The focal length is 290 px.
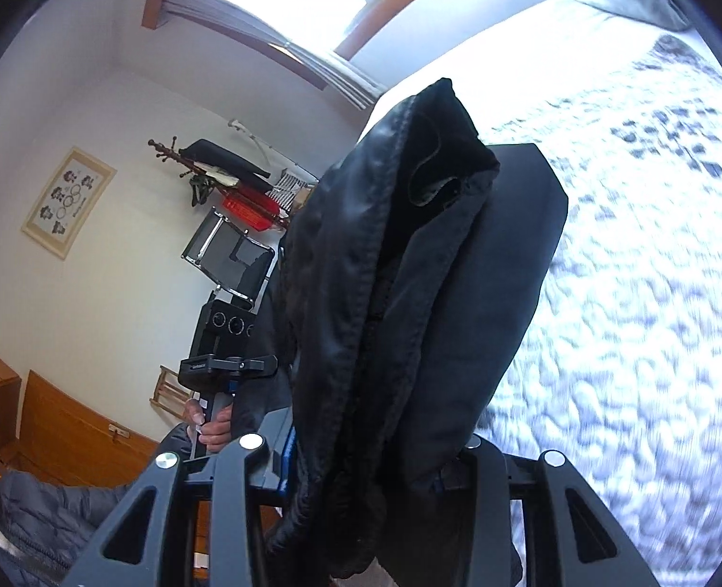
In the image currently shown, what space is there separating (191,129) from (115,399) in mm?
2704

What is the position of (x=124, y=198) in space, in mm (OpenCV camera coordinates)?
(-2152, -914, 1918)

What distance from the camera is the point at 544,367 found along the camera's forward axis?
210 mm

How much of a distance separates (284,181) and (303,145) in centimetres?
45.9

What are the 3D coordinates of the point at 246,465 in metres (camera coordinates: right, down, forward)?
(-0.032, 0.047, 0.066)

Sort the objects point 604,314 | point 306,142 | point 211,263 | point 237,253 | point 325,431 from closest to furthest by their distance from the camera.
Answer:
point 325,431, point 604,314, point 211,263, point 237,253, point 306,142

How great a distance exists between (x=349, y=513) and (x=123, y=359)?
2796 millimetres

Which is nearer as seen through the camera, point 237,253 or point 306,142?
point 237,253

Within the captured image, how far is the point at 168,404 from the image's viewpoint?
2023 millimetres

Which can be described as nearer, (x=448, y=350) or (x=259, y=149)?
(x=448, y=350)

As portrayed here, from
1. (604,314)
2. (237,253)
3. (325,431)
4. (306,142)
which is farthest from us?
(306,142)

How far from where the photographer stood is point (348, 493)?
7.4cm

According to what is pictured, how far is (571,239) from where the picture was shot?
0.815 ft

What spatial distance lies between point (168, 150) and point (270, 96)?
1061 millimetres

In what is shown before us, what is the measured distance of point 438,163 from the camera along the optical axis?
8.7cm

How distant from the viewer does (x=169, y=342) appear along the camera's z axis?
2.156m

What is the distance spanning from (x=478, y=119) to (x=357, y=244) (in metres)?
0.703

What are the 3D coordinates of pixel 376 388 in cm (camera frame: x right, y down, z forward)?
(0.4, 2.6, 7.7)

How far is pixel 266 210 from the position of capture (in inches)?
97.35

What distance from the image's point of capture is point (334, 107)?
7.311 feet

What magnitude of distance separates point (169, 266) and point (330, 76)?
6.838 ft

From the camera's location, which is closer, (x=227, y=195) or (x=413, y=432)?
(x=413, y=432)

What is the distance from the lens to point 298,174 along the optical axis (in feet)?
9.750
